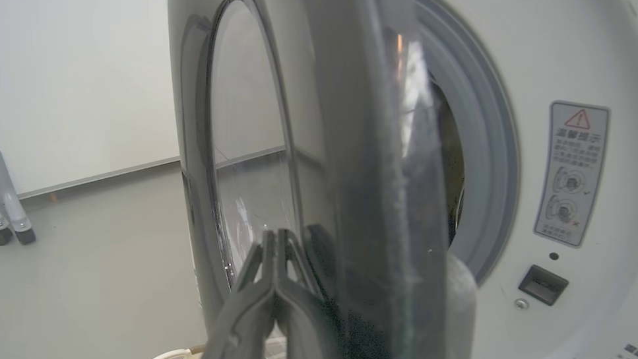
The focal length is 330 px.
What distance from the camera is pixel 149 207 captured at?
1150mm

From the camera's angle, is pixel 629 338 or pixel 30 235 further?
pixel 30 235

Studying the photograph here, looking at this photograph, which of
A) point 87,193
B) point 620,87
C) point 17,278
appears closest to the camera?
point 620,87

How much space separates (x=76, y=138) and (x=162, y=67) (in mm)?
390

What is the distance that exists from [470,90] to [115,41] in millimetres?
1171

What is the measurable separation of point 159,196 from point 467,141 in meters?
1.26

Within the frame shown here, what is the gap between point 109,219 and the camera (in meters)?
1.05

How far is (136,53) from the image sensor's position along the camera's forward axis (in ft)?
3.53

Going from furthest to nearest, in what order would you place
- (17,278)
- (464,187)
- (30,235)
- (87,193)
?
(87,193), (30,235), (17,278), (464,187)

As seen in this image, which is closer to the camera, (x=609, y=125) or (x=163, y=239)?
(x=609, y=125)

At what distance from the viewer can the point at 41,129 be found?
92.6 centimetres

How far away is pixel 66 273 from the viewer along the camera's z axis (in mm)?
791

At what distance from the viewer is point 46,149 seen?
3.126 feet

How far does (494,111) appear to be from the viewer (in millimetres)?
203

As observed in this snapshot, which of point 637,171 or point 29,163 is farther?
point 29,163

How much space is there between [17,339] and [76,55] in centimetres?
81.2

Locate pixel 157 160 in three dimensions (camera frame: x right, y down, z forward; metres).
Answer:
(-0.658, -0.075, 1.274)

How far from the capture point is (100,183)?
127.7 cm

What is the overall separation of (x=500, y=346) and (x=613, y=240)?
107 mm

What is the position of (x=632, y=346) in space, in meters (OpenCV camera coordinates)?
(0.166, 0.088, 0.181)

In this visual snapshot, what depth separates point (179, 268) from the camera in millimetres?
878

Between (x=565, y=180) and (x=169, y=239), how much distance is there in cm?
102.3

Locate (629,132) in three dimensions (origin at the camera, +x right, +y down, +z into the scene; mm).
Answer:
(145, -22, 168)
